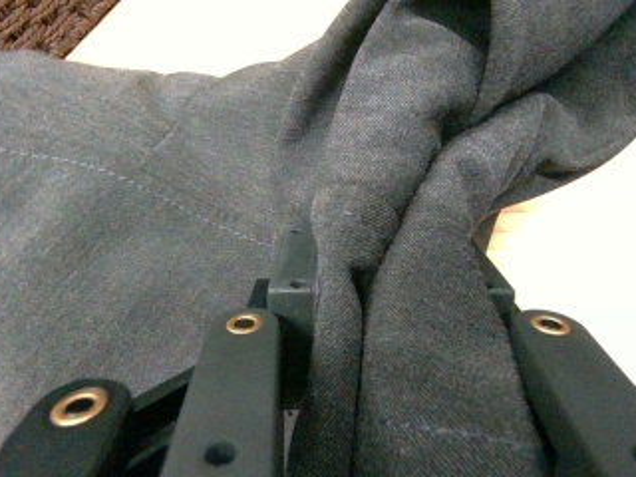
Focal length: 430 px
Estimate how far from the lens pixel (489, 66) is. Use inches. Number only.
3.5
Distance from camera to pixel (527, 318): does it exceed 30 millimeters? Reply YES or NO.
YES
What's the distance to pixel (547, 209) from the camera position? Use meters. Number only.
0.155
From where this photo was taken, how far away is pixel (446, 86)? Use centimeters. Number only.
8.8
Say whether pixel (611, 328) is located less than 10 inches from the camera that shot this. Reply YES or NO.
YES
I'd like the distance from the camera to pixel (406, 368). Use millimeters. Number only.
65
